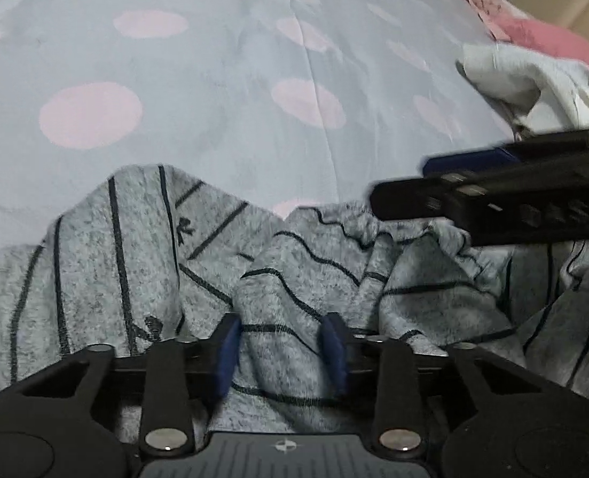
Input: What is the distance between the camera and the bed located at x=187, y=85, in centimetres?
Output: 28.4 centimetres.
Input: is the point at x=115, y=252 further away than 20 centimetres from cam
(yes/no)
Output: No.
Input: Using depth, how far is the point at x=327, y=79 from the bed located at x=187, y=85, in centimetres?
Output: 14.7 centimetres.
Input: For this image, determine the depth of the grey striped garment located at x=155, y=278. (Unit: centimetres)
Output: 13.2 centimetres.
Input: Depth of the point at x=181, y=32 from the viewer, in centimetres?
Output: 32.7 centimetres.
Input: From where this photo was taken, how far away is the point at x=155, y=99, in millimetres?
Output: 262 millimetres.
